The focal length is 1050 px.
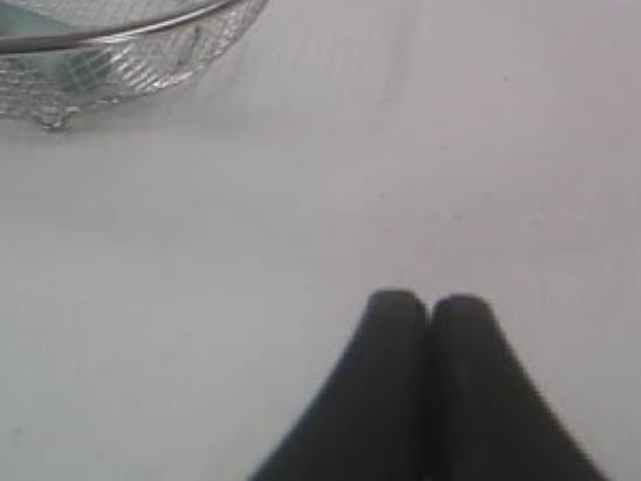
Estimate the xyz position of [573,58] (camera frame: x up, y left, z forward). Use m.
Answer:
(0.078, -0.110, 0.445)

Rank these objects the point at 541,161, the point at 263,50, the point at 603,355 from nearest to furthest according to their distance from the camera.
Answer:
the point at 603,355 < the point at 541,161 < the point at 263,50

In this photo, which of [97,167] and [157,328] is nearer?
[157,328]

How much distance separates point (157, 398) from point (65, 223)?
87mm

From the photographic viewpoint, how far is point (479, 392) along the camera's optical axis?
0.310ft

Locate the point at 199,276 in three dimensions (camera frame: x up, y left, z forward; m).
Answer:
(-0.011, 0.039, 0.356)

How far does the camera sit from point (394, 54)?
45.0 centimetres

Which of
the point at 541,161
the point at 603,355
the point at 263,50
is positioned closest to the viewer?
the point at 603,355

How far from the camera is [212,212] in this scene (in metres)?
0.38

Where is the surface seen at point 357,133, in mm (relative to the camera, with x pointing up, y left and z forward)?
(41, -14, 410)

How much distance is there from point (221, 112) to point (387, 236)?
9.9 cm

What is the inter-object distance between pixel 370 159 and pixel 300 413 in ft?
0.39

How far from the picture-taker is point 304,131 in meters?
0.41

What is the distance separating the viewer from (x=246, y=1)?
1.213 ft

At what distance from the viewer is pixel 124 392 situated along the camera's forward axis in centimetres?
32.3

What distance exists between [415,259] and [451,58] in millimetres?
126

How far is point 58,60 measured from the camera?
0.37 metres

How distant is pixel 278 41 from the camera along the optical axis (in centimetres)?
46.1

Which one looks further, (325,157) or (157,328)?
(325,157)

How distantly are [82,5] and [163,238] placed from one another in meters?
0.16

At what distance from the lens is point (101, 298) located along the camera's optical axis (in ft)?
1.15

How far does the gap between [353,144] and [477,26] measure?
0.340 ft

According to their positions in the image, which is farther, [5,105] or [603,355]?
[5,105]
